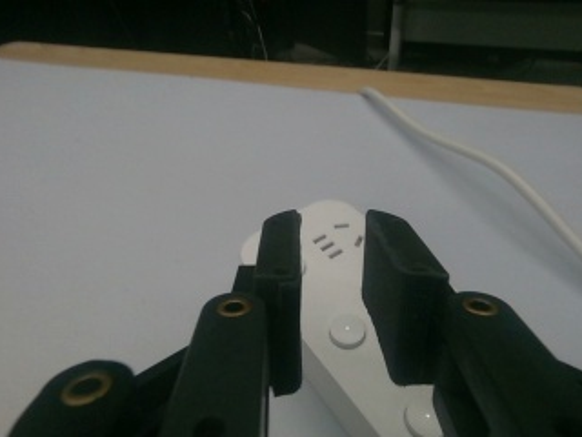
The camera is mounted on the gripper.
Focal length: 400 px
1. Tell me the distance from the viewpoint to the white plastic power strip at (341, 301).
172 millimeters
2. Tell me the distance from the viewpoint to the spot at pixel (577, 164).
279 millimeters
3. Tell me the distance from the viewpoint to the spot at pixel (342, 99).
373 millimeters
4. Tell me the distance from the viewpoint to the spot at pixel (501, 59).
1918 millimeters
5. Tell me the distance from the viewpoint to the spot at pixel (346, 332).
158 millimeters
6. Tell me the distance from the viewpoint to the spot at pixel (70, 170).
314 millimeters
